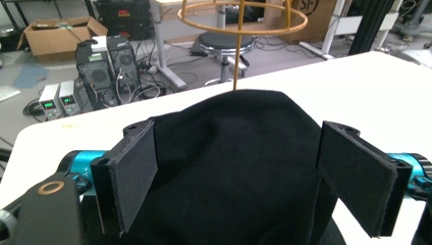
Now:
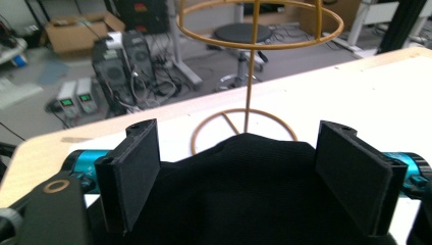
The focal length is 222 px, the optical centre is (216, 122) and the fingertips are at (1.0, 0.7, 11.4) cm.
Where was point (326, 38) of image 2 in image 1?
[295, 28]
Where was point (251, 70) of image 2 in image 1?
[236, 68]
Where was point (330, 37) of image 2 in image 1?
[298, 27]
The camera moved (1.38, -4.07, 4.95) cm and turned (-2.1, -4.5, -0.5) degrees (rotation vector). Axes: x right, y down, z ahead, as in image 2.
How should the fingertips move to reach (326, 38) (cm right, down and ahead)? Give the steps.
Match in image 1: (295, 28)
Lens distortion: small
Corrected for the turn = (295, 28) rotated by (2.1, 4.5, 0.5) degrees = (318, 16)
Parallax in y = 16 - 38 = -22 px
Pixels from centre = 16 - 122 = -106 px
Depth = (focal length × move down - pixels from centre × move ahead) / parallax = (222 × (-4.07) - (-106) × 4.95) / (-22) = (-903.54 - (-524.7)) / (-22) = -378.84 / (-22) = 17.2 cm
Right of the camera = (x - centre x) × depth / focal length = (326 - 216) × 17.2 / 222 = 8.5 cm
Down from the camera = (y - centre y) × depth / focal length = (38 - 122) × 17.2 / 222 = -6.5 cm
Offset = (right, down, depth) - fingertips = (8.5, -6.5, 17.2) - (1.0, 0.7, 11.4) = (7.5, -7.2, 5.8) cm
Between the fingers? no
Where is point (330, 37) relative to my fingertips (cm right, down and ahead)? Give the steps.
Match in image 1: (298, 27)
Lens distortion: small
Corrected for the turn = (298, 27) rotated by (2.1, 4.5, 0.5) degrees = (321, 15)
Parallax in y = 15 - 37 = -22 px
Pixels from centre = 15 - 122 = -107 px
Depth = (focal length × move down - pixels from centre × move ahead) / parallax = (222 × (-4.07) - (-107) × 4.95) / (-22) = (-903.54 - (-529.65)) / (-22) = -373.89 / (-22) = 17.0 cm
Right of the camera = (x - centre x) × depth / focal length = (330 - 216) × 17.0 / 222 = 8.7 cm
Down from the camera = (y - centre y) × depth / focal length = (37 - 122) × 17.0 / 222 = -6.5 cm
Offset = (right, down, depth) - fingertips = (8.7, -6.5, 17.0) - (1.0, 0.7, 11.4) = (7.7, -7.2, 5.6) cm
Between the fingers? no
